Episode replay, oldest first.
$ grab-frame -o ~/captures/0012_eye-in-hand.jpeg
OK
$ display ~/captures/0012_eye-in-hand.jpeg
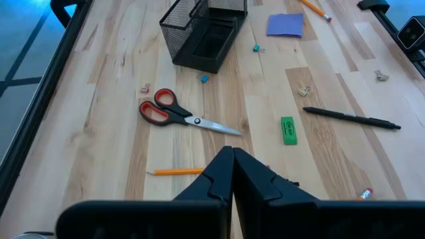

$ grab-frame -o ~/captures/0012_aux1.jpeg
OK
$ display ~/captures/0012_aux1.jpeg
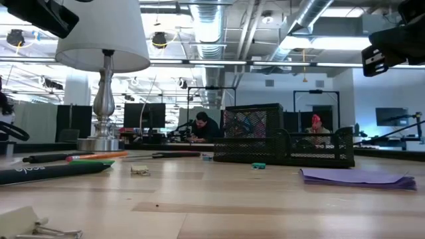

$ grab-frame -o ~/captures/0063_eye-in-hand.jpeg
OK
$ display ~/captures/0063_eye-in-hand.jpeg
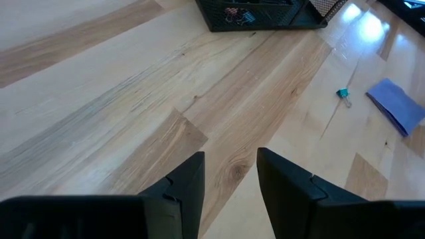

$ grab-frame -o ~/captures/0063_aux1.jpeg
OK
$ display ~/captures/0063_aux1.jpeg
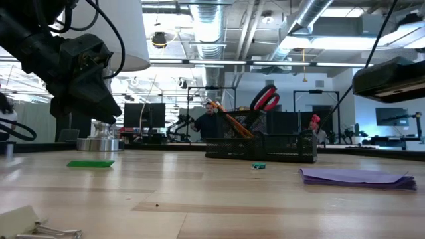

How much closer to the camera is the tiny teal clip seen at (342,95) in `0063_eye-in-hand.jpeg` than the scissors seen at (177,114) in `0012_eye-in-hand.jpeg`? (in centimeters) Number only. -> 11.9
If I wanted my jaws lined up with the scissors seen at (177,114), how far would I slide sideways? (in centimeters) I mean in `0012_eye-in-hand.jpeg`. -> left 7.8
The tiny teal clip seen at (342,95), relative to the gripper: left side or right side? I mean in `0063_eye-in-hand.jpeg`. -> right
